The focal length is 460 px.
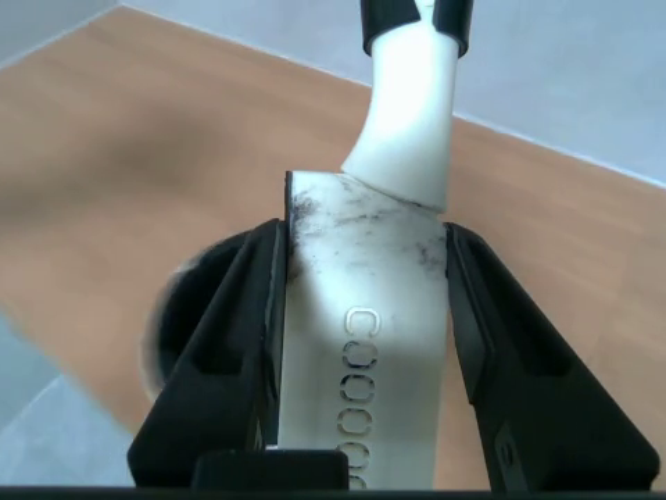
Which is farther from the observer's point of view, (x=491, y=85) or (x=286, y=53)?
(x=286, y=53)

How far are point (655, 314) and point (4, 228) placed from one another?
0.793 metres

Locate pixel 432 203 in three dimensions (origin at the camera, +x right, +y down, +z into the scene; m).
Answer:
(0.029, -0.014, 0.135)

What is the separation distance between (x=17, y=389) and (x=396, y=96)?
1425 mm

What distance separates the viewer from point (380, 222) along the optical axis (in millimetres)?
131

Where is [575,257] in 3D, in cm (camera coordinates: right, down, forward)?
(27.3, 0.9, 51.1)

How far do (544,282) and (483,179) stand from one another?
0.561 feet

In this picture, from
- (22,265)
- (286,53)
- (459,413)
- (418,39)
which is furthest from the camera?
(286,53)

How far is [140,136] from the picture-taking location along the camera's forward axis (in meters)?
0.723

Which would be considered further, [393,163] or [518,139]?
[518,139]

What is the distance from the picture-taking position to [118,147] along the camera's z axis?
708mm

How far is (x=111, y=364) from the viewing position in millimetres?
465

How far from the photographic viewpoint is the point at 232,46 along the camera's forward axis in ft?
2.949

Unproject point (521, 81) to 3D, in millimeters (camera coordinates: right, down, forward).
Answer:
(246, -220, 590)

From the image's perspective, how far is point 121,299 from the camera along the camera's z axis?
51.8 cm

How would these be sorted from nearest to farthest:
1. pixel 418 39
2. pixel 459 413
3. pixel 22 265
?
pixel 418 39 → pixel 459 413 → pixel 22 265

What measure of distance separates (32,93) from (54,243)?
0.444m

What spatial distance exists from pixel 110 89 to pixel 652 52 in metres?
0.831

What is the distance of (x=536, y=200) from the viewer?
0.569 m

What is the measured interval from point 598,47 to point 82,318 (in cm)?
64.9

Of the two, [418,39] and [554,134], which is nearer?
[418,39]

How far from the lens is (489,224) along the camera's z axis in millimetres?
548

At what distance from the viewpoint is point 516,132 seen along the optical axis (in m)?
0.645
